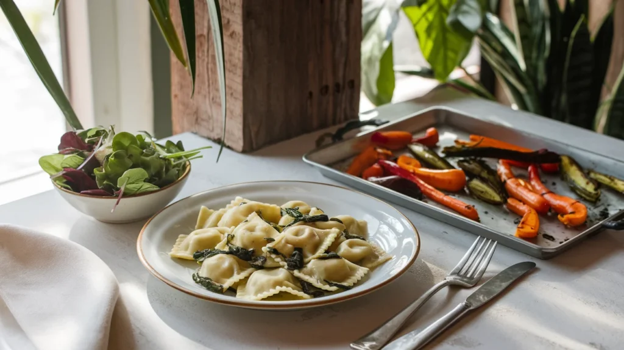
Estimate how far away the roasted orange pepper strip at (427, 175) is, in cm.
120.9
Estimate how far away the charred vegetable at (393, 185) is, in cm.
115.2
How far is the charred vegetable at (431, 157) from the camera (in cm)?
131.5
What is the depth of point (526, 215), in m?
1.062
